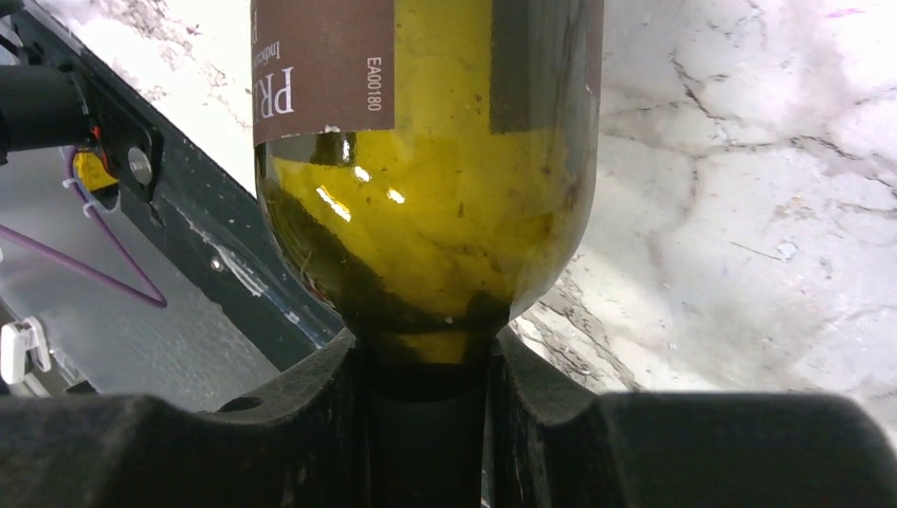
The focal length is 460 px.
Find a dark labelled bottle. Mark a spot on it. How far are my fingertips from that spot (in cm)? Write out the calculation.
Where the fingertips would meet: pixel (434, 315), depth ≈ 14.9 cm
Dark labelled bottle: pixel (427, 209), depth ≈ 8.3 cm
Ahead = object depth − fingertip depth = 8.3 − 14.9 = -6.6 cm
Right of the fingertips ≈ 0.1 cm
Down from the fingertips ≈ -2.8 cm
Total distance = √(ahead² + right² + down²) = √((-6.6)² + 0.1² + (-2.8)²) = 7.2 cm
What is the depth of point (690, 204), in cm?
17.7
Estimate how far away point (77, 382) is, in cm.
68.5
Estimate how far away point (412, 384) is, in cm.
10.3
